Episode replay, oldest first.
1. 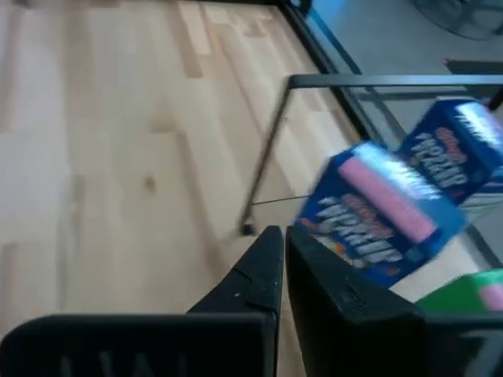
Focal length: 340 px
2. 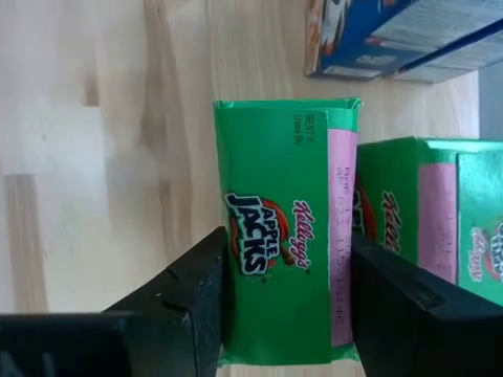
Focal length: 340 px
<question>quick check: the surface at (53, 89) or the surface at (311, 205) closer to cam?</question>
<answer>The surface at (311, 205).</answer>
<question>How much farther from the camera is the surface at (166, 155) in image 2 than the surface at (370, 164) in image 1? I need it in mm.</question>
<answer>64 millimetres.</answer>
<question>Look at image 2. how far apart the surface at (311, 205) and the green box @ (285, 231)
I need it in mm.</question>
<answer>9 millimetres.</answer>
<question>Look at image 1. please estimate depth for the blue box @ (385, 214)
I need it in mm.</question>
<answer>176 millimetres.</answer>
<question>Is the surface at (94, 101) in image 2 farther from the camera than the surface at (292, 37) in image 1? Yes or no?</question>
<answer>No.</answer>
